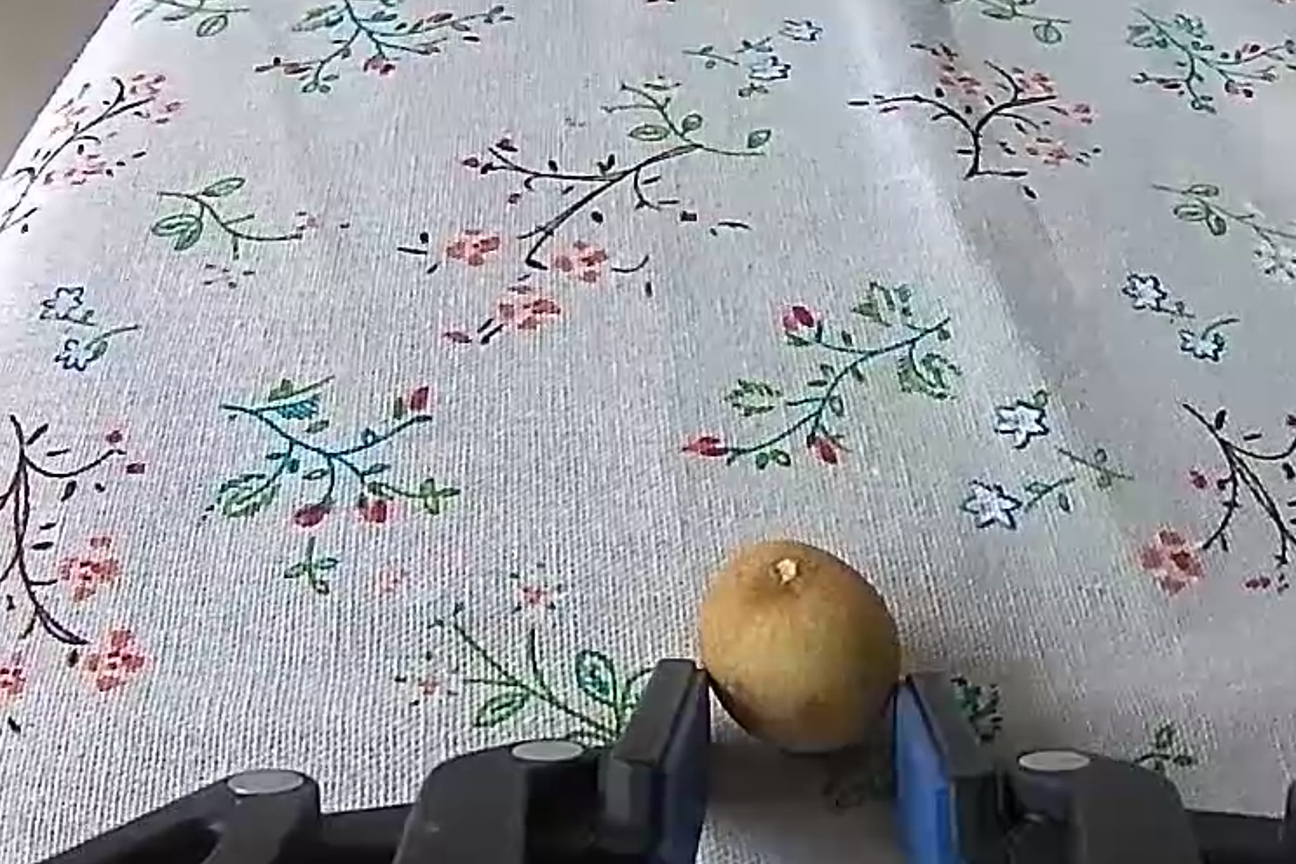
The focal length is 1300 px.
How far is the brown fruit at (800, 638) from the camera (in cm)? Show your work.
True span ≈ 2.4 cm
Edges: (758, 738), (836, 556)
Span in the image = sqrt((836 - 758)^2 + (738 - 556)^2) = 198 px
Distance from the camera = focal length * true span / span in the image = 1300 * 2.4 / 198 = 15.8 cm
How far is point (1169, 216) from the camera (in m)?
0.249
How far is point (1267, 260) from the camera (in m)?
0.243
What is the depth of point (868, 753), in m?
0.165
